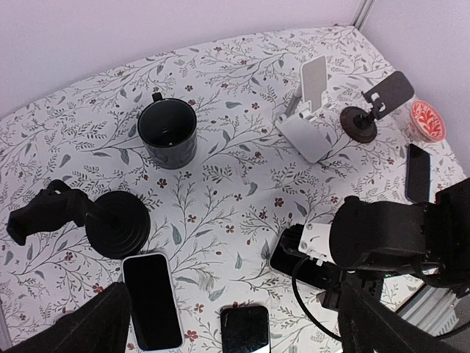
how should u move the fingers to reach the dark phone at [244, 325] (side, height, depth) To get to the dark phone at [244, 325]: 0.016 metres right, 0.252 metres down and 0.132 metres forward.
distance camera the dark mug 0.411 metres from the camera.
hmm, the dark mug... left of my hand or right? That's left.
